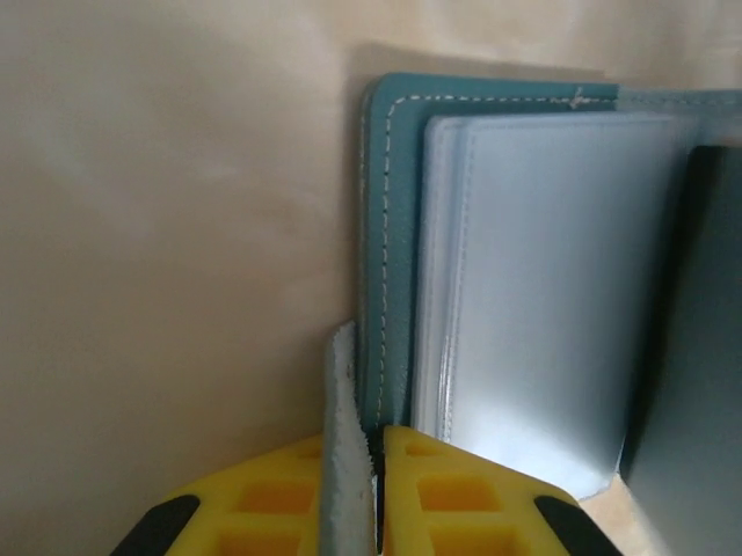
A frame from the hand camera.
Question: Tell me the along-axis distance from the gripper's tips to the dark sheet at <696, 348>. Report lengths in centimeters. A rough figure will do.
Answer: Roughly 2 centimeters.

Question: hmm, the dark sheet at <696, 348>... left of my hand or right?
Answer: Right, that's it.

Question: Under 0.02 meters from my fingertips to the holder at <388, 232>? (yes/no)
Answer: no

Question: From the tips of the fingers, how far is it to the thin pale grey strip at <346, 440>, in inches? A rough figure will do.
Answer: Looks like 1 inch.

